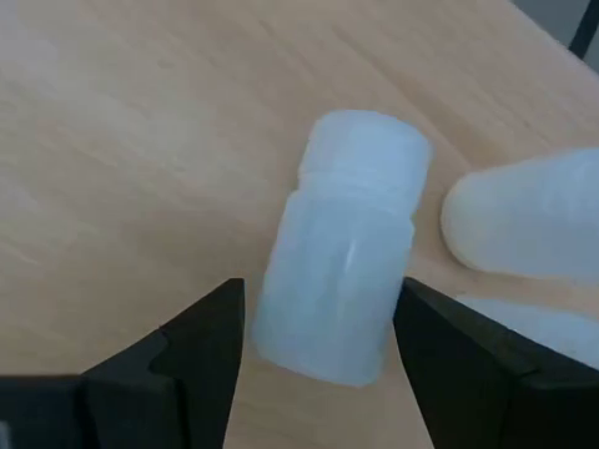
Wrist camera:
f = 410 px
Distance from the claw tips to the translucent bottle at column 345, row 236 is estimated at 2.4 cm.
